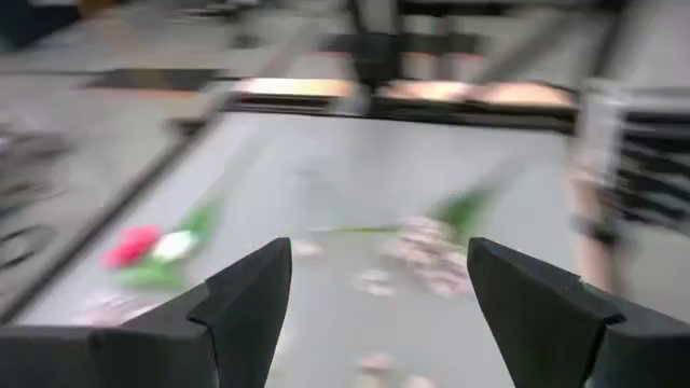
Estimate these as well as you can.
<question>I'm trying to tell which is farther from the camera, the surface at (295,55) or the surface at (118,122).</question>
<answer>The surface at (295,55)</answer>
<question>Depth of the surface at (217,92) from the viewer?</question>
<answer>287 cm</answer>
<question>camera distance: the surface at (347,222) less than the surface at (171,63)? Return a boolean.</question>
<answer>True</answer>
